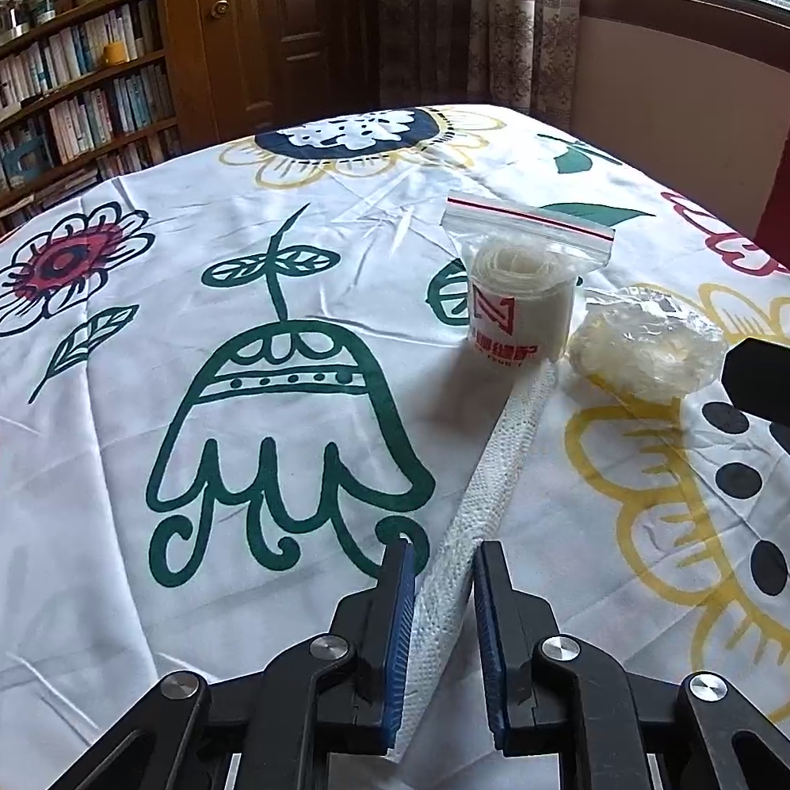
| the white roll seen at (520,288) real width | 1.4 inches |
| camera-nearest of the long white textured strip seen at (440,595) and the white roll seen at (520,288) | the long white textured strip |
